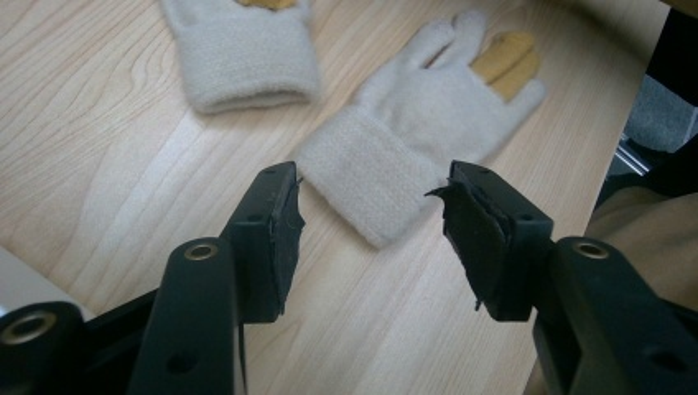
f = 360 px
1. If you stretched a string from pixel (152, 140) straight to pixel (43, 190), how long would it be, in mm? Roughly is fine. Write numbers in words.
fifty-four millimetres
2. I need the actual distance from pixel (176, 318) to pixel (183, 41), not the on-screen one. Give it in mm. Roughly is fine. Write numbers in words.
one hundred ninety-eight millimetres
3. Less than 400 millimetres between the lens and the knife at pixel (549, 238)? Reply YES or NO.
knife not visible
